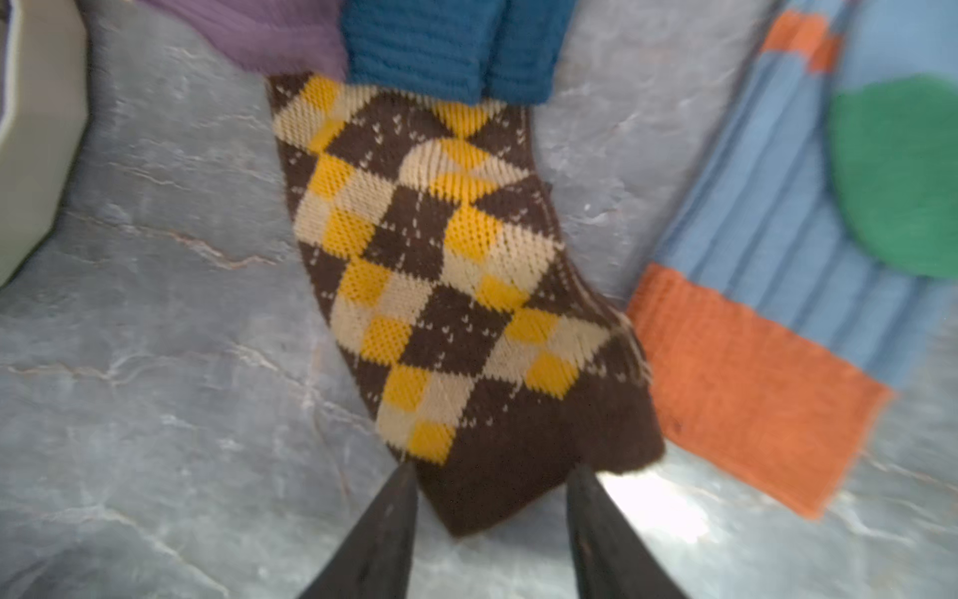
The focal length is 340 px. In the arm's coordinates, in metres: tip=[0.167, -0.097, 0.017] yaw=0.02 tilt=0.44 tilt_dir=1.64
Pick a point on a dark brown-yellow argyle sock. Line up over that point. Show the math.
Dark brown-yellow argyle sock: at (497, 363)
Spot straight below the gripper: (483, 481)
Error right in the image ≈ 0.004 m
Error up in the image ≈ 0.033 m
Image right, in the arm's axes = (cos(yaw), sin(yaw)) = (cos(0.02), sin(0.02)) = (1.000, 0.020)
Image up, in the arm's axes = (-sin(yaw), cos(yaw)) = (-0.020, 1.000)
Move = error right · image right + error up · image up = 0.004 · (1.000, 0.020) + 0.033 · (-0.020, 1.000) = (0.003, 0.033) m
New position = tip + move = (0.167, -0.097) + (0.003, 0.033) = (0.170, -0.064) m
Distance to move = √(0.003² + 0.033²) = 0.033 m
Lined up before moving (within 0.02 m)? 0.033 ≥ 0.02, so no
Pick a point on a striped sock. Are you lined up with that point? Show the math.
Striped sock: at (780, 327)
Spot straight below the gripper: (483, 481)
Error right in the image ≈ 0.082 m
Error up in the image ≈ 0.041 m
Image right, in the arm's axes = (cos(yaw), sin(yaw)) = (cos(0.02), sin(0.02)) = (1.000, 0.020)
Image up, in the arm's axes = (-sin(yaw), cos(yaw)) = (-0.020, 1.000)
Move = error right · image right + error up · image up = 0.082 · (1.000, 0.020) + 0.041 · (-0.020, 1.000) = (0.081, 0.043) m
New position = tip + move = (0.167, -0.097) + (0.081, 0.043) = (0.248, -0.054) m
Distance to move = √(0.081² + 0.043²) = 0.092 m
Lined up (within 0.02 m)? 0.092 ≥ 0.02, so no
